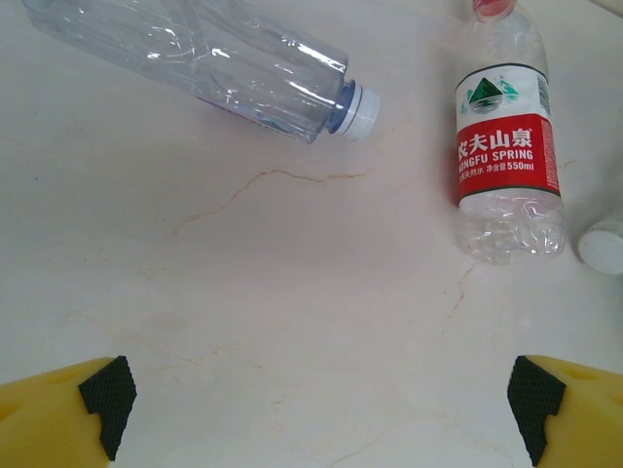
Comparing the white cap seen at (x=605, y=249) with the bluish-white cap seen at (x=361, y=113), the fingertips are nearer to the bluish-white cap.
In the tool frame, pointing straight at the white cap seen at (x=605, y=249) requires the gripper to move down.
